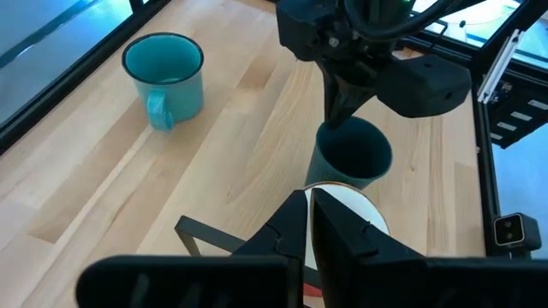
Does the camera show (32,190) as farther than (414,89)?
Yes

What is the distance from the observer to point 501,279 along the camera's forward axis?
3.4cm

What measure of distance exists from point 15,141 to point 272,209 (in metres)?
0.389

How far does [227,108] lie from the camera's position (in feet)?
1.622

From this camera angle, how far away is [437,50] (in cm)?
66.3

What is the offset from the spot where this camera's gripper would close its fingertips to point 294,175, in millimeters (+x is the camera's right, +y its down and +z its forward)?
(15, 7, 284)

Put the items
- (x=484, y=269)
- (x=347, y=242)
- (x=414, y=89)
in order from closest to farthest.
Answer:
(x=484, y=269) < (x=347, y=242) < (x=414, y=89)

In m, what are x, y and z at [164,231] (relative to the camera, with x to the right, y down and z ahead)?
(-0.149, 0.099, 0.368)

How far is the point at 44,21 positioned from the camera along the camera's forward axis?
173.2cm

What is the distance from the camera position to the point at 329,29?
20.4cm

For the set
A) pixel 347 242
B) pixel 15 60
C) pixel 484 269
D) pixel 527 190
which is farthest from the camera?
pixel 15 60

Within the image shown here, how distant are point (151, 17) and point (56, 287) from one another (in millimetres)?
529

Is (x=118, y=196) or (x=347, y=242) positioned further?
(x=118, y=196)

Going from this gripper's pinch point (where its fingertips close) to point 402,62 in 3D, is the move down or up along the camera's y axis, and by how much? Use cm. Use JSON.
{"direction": "up", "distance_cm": 9.1}

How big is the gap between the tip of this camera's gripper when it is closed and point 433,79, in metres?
0.149

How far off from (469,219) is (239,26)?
0.592 meters

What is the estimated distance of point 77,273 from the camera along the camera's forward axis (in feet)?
1.075

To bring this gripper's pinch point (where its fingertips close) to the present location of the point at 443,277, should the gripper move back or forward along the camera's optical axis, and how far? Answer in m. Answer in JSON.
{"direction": "back", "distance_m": 0.075}

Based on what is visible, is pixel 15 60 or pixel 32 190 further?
pixel 15 60

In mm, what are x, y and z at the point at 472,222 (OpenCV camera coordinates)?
(320, 108, 449)

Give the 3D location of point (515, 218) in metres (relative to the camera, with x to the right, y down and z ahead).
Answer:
(0.352, 0.091, 0.403)

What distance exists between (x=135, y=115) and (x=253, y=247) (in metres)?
0.463

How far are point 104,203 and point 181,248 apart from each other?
0.125 meters

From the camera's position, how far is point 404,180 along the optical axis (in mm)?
470

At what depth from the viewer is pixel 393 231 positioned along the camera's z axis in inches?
16.41

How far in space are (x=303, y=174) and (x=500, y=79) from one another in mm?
597

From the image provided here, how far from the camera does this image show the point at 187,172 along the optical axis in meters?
0.417
